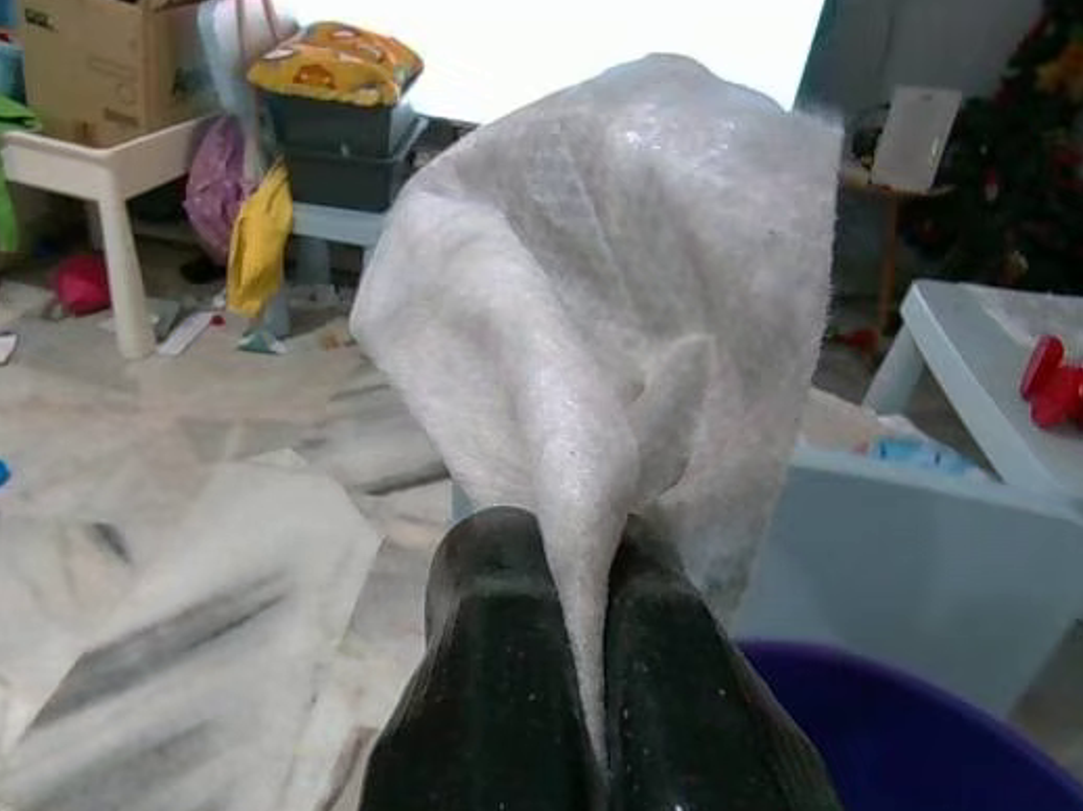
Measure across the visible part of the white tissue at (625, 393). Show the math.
Actual size ≈ 4.9 cm
Edges: (465, 487), (829, 276)
Size in pixels = √((829 − 465)² + (487 − 276)²) = 421 px
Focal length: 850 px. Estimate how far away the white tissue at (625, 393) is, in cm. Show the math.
Distance = focal length × actual size ÷ size in pixels = 850 × 4.9 ÷ 421 = 9.9 cm
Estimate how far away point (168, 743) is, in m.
1.00
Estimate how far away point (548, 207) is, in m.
0.11
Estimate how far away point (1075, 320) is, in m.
1.11
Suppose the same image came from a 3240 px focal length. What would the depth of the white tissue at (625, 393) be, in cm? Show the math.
Distance = focal length × actual size ÷ size in pixels = 3240 × 4.9 ÷ 421 = 37.7 cm
